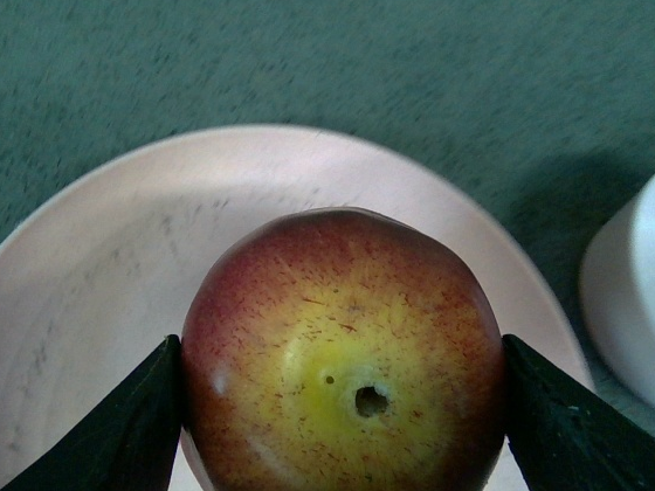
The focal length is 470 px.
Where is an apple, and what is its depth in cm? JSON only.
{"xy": [344, 354], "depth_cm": 8.1}
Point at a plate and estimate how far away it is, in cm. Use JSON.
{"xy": [97, 277], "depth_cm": 18.1}
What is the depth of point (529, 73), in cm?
25.6
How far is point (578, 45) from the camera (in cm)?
26.9
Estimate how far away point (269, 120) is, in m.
0.223
